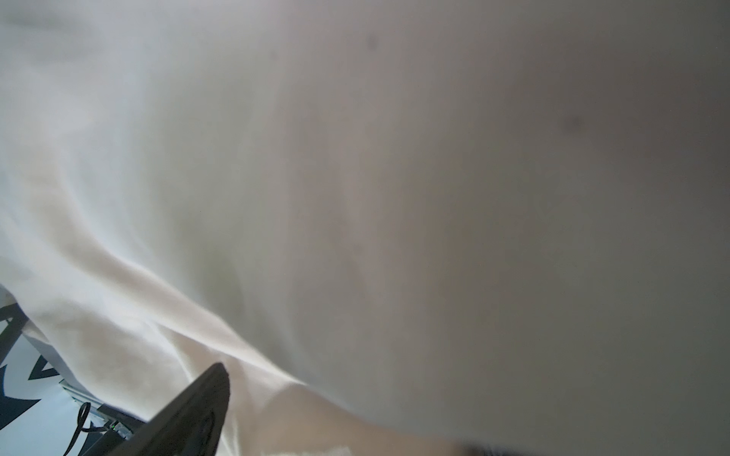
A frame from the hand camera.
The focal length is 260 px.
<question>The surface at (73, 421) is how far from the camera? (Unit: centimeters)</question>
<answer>It's roughly 56.9cm from the lens.</answer>
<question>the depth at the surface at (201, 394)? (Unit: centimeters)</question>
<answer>7.9cm, roughly.</answer>
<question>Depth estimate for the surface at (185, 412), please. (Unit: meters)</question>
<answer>I'd say 0.072m.</answer>
